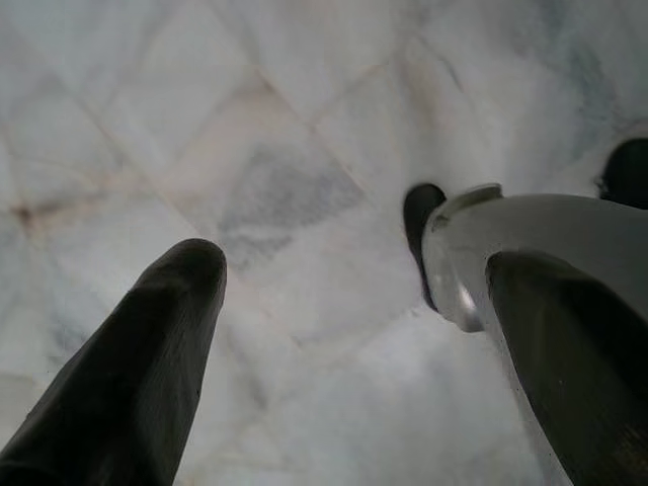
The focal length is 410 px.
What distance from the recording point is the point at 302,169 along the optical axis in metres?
0.617

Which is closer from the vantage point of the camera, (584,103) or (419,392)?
(584,103)

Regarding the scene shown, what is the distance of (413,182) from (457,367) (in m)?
0.292

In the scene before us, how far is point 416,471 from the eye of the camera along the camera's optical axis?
680 mm

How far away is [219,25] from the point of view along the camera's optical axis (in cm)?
59.5

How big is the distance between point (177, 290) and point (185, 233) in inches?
24.36

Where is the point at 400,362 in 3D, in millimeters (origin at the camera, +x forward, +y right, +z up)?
(649, 109, -188)

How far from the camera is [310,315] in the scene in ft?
2.145

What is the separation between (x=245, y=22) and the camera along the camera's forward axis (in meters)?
0.590

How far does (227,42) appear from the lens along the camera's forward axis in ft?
1.961

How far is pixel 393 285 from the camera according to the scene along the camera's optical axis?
0.630m

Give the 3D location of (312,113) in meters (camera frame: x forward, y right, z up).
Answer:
(0.601, -0.027, 0.190)

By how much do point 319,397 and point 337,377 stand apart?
1.90 inches

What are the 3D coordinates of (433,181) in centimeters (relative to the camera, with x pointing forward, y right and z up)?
(59.8, 14.9, 9.0)

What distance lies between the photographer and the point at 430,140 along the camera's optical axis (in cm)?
58.8

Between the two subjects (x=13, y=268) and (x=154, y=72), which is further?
(x=13, y=268)

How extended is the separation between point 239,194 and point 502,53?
0.423 meters

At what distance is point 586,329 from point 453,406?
65.1cm

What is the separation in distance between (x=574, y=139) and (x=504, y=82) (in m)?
0.124

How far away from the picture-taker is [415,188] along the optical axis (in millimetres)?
599

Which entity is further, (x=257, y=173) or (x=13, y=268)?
(x=13, y=268)
